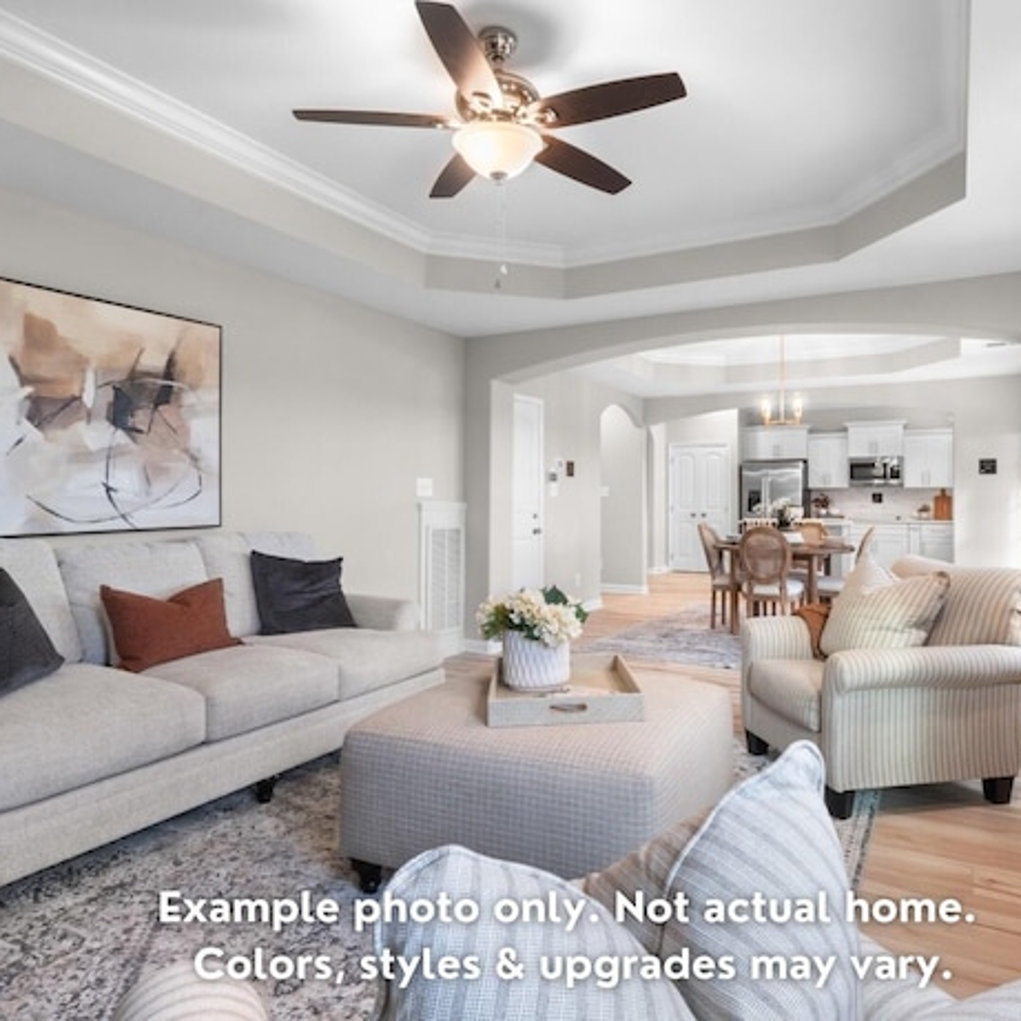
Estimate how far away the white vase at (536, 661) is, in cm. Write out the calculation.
Edges: (500, 661), (571, 661)
Real span ≈ 22.7 cm
Apparent span = 571 − 500 = 71 px
Focal length ≈ 750 px
Distance = focal length × real span / apparent span = 750 × 22.7 / 71 = 239.8 cm
